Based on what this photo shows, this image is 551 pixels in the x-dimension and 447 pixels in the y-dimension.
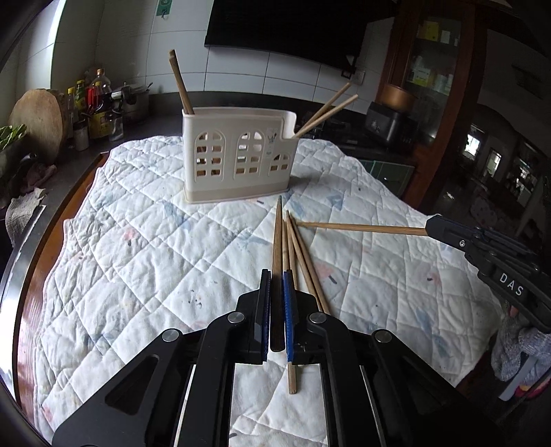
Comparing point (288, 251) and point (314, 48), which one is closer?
point (288, 251)

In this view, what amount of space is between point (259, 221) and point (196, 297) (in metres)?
0.152

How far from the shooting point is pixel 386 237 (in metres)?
0.344

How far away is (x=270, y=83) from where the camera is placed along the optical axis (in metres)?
1.013

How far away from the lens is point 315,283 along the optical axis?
238 mm

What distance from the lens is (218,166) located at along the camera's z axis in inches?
11.85

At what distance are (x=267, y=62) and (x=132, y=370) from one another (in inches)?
50.10

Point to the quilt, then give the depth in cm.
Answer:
[137,258], 22.1 cm

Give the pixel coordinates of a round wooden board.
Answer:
(36, 120)

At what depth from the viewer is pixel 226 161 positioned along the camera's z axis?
0.300 meters

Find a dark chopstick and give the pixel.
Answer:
[276, 241]

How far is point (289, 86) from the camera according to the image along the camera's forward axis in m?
1.055

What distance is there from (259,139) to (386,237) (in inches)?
10.65

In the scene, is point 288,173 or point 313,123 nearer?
point 313,123

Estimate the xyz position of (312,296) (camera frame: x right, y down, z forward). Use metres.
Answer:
(0.016, 0.036, 0.097)

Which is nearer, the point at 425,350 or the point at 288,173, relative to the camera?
the point at 425,350

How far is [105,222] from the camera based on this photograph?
249mm

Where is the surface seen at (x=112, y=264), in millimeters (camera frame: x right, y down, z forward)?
(-207, 53, 203)

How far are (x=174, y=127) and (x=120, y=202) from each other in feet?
1.843

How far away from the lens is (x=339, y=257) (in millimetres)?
286

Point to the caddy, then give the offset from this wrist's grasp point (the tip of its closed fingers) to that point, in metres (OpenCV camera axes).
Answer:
(238, 155), offset (-0.059, -0.134, 0.171)
